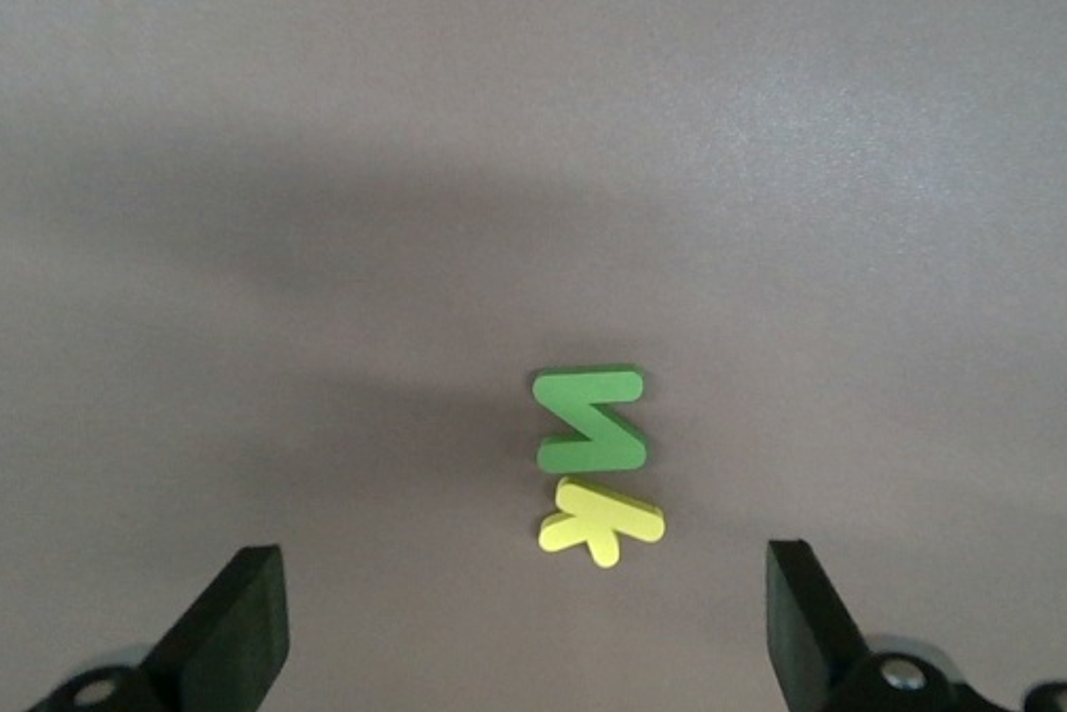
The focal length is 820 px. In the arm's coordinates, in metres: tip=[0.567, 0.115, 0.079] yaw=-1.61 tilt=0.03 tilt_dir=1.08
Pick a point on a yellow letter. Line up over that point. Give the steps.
Yellow letter: pixel (603, 522)
Spot straight below the gripper: (550, 431)
Offset right in the image ~ 0.015 m
Offset up in the image ~ -0.027 m
Image right, in the arm's axes = (cos(yaw), sin(yaw)) = (cos(-1.61), sin(-1.61)) = (-0.039, -0.999)
Image up, in the arm's axes = (-sin(yaw), cos(yaw)) = (0.999, -0.039)
Move = offset right * image right + offset up * image up = 0.015 * (-0.039, -0.999) + (-0.027) * (0.999, -0.039) = (-0.028, -0.014) m
New position = tip + move = (0.567, 0.115) + (-0.028, -0.014) = (0.539, 0.101) m
Distance to move = sqrt((-0.028)**2 + (-0.014)**2) = 0.031 m
Lined up before moving (within 0.02 m)? 0.031 >= 0.02, so no
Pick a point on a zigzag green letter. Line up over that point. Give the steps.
Zigzag green letter: pixel (590, 415)
Spot straight below the gripper: (550, 431)
Offset right in the image ~ 0.012 m
Offset up in the image ~ 0.005 m
Image right, in the arm's axes = (cos(yaw), sin(yaw)) = (cos(-1.61), sin(-1.61)) = (-0.039, -0.999)
Image up, in the arm's axes = (-sin(yaw), cos(yaw)) = (0.999, -0.039)
Move = offset right * image right + offset up * image up = 0.012 * (-0.039, -0.999) + 0.005 * (0.999, -0.039) = (0.005, -0.012) m
New position = tip + move = (0.567, 0.115) + (0.005, -0.012) = (0.572, 0.103) m
Distance to move = sqrt(0.005**2 + (-0.012)**2) = 0.013 m
Lined up before moving (within 0.02 m)? 0.013 < 0.02, so yes
